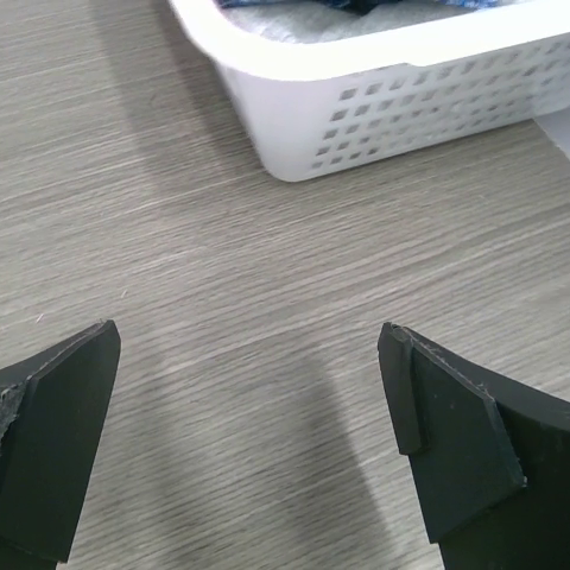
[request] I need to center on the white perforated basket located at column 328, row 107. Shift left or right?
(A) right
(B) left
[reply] (A) right
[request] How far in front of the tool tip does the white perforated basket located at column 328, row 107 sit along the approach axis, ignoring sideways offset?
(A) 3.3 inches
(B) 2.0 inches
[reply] (A) 3.3 inches
